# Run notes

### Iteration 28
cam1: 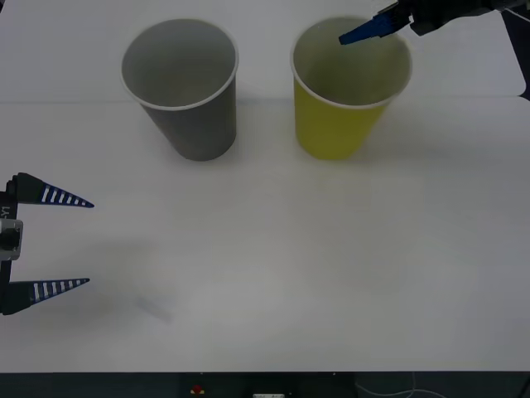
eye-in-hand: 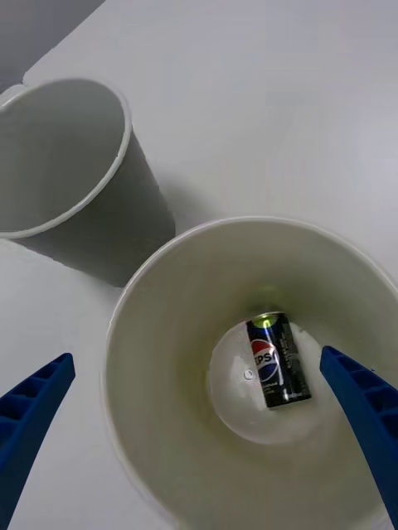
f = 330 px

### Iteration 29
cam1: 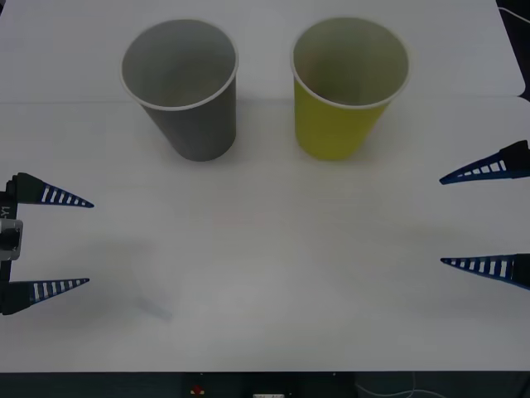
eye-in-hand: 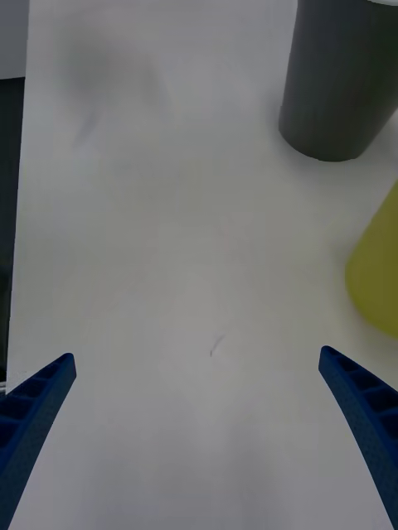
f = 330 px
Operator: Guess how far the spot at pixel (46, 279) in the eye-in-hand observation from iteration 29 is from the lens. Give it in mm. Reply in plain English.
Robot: The camera sees the spot at pixel (46, 279) in the eye-in-hand observation from iteration 29 at a depth of 403 mm.
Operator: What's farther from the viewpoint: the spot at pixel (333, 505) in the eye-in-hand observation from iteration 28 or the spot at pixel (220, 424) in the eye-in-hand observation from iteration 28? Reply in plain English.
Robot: Between the spot at pixel (333, 505) in the eye-in-hand observation from iteration 28 and the spot at pixel (220, 424) in the eye-in-hand observation from iteration 28, the one lying at greater depth is the spot at pixel (220, 424) in the eye-in-hand observation from iteration 28.
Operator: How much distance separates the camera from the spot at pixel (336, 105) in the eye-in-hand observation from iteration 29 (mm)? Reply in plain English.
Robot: Along the camera's viewing axis, the spot at pixel (336, 105) in the eye-in-hand observation from iteration 29 is 428 mm out.
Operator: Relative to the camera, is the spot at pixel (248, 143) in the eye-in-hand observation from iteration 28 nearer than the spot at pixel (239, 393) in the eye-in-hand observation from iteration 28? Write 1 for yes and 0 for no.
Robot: 0
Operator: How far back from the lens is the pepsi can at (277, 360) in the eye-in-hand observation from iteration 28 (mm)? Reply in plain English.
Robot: The distance between the lens and the pepsi can at (277, 360) in the eye-in-hand observation from iteration 28 is 367 mm.
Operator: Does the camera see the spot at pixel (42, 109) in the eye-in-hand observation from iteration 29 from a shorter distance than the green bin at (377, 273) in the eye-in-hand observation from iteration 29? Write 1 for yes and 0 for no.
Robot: 0
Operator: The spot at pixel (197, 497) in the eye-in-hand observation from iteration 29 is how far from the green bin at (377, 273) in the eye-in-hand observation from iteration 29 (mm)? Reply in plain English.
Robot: Measured in 3D, the distance from the green bin at (377, 273) in the eye-in-hand observation from iteration 29 to the spot at pixel (197, 497) in the eye-in-hand observation from iteration 29 is 291 mm.
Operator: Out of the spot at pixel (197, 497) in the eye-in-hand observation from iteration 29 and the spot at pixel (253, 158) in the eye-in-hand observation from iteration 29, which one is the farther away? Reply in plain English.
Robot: In terms of distance to the camera, between the spot at pixel (197, 497) in the eye-in-hand observation from iteration 29 and the spot at pixel (253, 158) in the eye-in-hand observation from iteration 29 the larger belongs to the spot at pixel (253, 158) in the eye-in-hand observation from iteration 29.
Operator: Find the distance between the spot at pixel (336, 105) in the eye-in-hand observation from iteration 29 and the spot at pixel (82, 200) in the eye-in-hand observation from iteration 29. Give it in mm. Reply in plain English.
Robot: The 3D distance between the spot at pixel (336, 105) in the eye-in-hand observation from iteration 29 and the spot at pixel (82, 200) in the eye-in-hand observation from iteration 29 comes to 370 mm.
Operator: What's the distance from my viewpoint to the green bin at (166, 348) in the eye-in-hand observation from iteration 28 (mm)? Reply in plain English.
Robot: The camera is separated from the green bin at (166, 348) in the eye-in-hand observation from iteration 28 by 317 mm.
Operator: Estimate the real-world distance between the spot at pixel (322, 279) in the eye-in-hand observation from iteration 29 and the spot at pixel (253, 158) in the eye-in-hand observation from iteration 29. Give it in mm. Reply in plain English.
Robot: A straight line from the spot at pixel (322, 279) in the eye-in-hand observation from iteration 29 to the spot at pixel (253, 158) in the eye-in-hand observation from iteration 29 would be 222 mm long.
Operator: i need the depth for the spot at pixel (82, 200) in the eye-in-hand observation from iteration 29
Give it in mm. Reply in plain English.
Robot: The distance between the lens and the spot at pixel (82, 200) in the eye-in-hand observation from iteration 29 is 464 mm.
